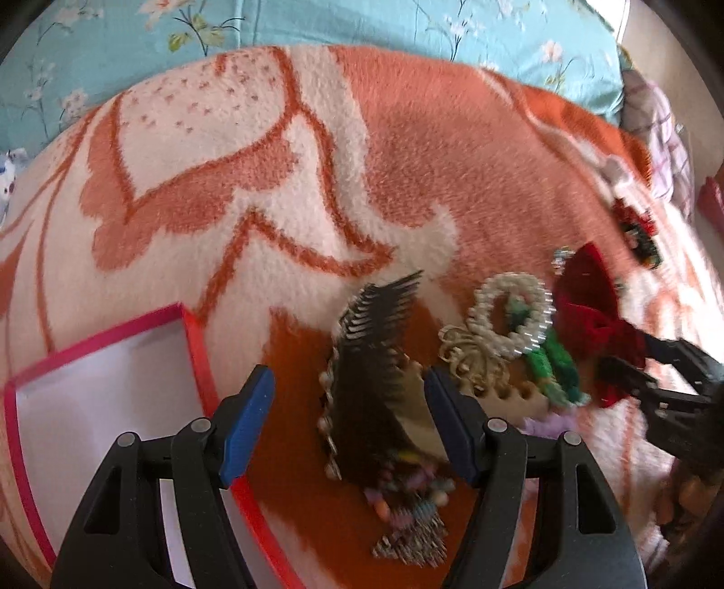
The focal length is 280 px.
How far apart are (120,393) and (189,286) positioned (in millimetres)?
85

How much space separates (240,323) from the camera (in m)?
0.157

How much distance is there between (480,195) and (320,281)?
0.506 ft

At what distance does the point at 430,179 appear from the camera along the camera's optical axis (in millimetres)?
213

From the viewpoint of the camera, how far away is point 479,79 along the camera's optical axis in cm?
25.5

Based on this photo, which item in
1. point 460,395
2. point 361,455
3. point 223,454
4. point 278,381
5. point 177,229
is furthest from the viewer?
point 177,229

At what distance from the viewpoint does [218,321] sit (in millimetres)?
155

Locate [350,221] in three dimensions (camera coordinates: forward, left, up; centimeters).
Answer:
(20.3, -0.1, 5.7)

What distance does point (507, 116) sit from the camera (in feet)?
0.845

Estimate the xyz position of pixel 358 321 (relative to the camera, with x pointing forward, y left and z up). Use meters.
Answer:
(0.156, -0.005, -0.013)

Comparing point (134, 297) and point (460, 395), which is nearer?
point (460, 395)

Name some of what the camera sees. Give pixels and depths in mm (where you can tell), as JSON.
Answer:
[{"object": "blanket", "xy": [670, 299]}, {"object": "beaded charm", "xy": [407, 521], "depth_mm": 115}]

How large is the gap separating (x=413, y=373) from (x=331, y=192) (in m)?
0.149

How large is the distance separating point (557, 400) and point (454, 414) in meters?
0.109

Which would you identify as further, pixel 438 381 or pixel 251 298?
pixel 251 298

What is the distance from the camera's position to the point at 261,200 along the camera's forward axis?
0.193 meters

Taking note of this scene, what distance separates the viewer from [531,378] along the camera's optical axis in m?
0.141

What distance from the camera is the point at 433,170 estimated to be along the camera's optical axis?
8.50 inches
